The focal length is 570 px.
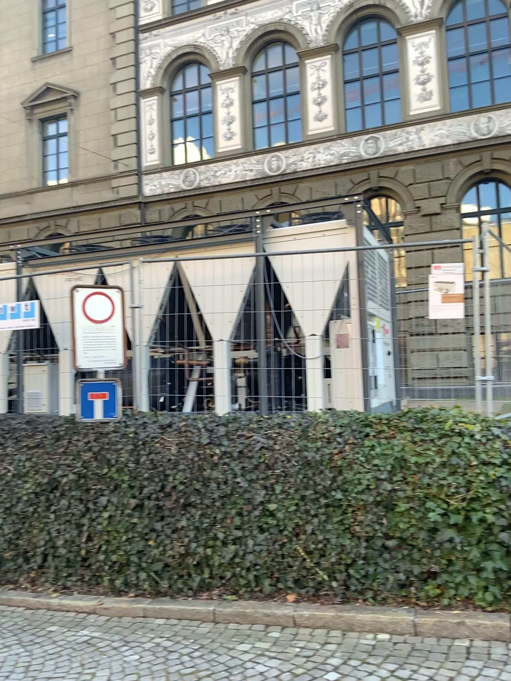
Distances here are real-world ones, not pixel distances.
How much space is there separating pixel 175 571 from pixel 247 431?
1.30m

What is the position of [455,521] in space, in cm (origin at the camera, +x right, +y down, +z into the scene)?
(137, 128, 385)

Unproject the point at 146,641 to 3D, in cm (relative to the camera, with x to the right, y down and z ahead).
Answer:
(-74, 211, 387)

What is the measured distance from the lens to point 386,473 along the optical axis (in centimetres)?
412

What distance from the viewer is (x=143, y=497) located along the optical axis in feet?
15.9

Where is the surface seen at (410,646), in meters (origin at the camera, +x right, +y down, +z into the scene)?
(0.97, 1.95, 3.51)

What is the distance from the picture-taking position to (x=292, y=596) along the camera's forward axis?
4.27m

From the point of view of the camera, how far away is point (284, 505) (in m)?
4.35

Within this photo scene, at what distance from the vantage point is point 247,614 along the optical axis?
413 cm

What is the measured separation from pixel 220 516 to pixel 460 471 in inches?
74.0

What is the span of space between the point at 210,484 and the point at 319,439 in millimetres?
984

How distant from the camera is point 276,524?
4352 millimetres

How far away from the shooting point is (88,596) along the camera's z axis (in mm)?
4738

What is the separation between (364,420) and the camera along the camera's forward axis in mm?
4449

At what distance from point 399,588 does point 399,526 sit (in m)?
0.43

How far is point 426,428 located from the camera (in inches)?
164
